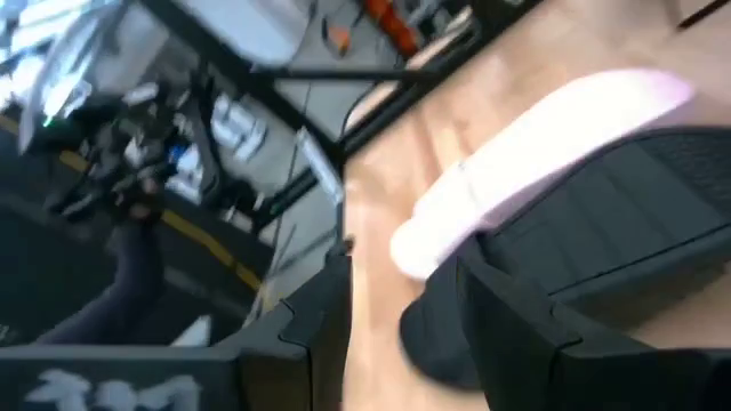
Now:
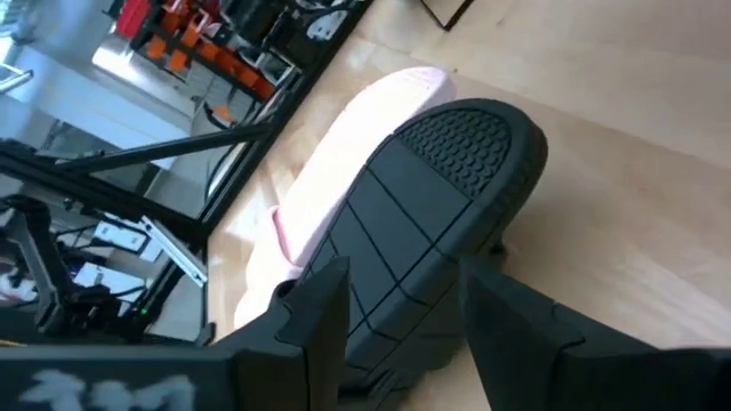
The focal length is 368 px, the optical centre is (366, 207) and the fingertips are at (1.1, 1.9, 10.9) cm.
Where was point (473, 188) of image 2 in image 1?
out of view
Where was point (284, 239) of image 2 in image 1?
[471, 192]
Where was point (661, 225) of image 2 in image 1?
out of view
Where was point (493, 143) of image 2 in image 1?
out of view
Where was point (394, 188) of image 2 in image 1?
[631, 187]
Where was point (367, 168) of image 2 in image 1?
[594, 159]
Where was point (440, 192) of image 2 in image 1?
[693, 205]
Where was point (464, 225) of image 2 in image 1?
[722, 238]
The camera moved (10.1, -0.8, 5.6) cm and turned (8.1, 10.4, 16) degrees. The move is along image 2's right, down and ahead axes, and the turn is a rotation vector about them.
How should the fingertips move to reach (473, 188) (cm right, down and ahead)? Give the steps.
Match in image 1: out of view, so can't triangulate
Depth ≈ 15.8 cm
Right of the camera = (x - centre x) * depth / focal length = (473 - 366) * 15.8 / 368 = 4.6 cm
Down from the camera = (y - centre y) * depth / focal length = (188 - 207) * 15.8 / 368 = -0.8 cm
From the fingertips = (right, down, depth) - fingertips = (4.6, -0.8, 15.8) - (1.1, 1.9, 10.9) = (3.5, -2.7, 4.9) cm
Would the fingertips close on that exact spot? no
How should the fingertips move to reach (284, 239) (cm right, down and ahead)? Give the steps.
Match in image 1: (471, 192)
Lens distortion: small
Without the rotation = (471, 192) rotated by (-8.1, -10.4, -16) degrees = (402, 225)
Parallax in x = 402 - 284 = 118 px
Pixels from centre = 402 - 366 = 36 px
Depth = (focal length * move right - pixels from centre * move ahead) / parallax = (368 * 10.1 - 36 * 5.6) / 118 = (3716.8 - 201.6) / 118 = 3515.2 / 118 = 29.8 cm
Right of the camera = (x - centre x) * depth / focal length = (284 - 366) * 29.8 / 368 = -6.6 cm
Down from the camera = (y - centre y) * depth / focal length = (239 - 207) * 29.8 / 368 = 2.6 cm
From the fingertips = (right, down, depth) - fingertips = (-6.6, 2.6, 29.8) - (1.1, 1.9, 10.9) = (-7.7, 0.7, 18.9) cm
Would the fingertips close on that exact spot? no
